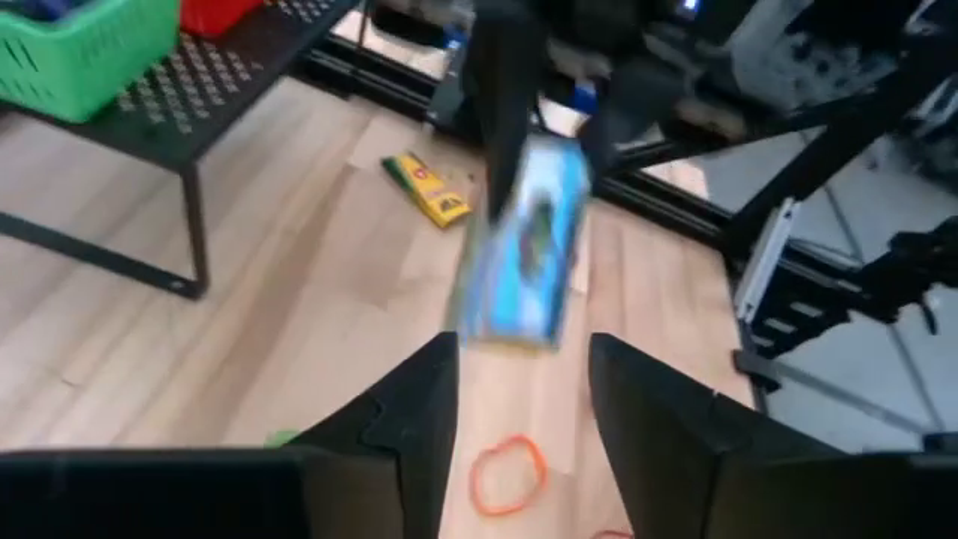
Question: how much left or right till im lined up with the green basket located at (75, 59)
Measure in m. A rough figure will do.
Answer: Left: 0.19 m

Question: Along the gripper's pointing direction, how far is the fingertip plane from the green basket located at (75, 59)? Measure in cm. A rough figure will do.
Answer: 14 cm

